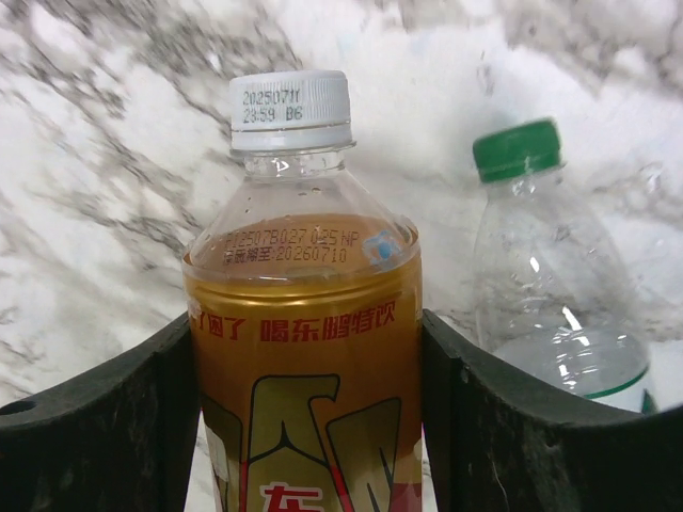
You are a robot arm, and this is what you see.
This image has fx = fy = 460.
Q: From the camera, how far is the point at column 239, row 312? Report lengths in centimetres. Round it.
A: 10 cm.
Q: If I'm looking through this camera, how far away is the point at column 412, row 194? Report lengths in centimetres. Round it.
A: 22 cm.
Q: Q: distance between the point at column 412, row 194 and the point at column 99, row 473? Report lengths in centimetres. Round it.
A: 18 cm.
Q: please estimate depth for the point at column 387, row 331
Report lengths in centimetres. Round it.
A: 11 cm.
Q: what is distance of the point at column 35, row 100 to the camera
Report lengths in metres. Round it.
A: 0.24 m.
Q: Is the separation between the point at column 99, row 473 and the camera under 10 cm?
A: Yes.
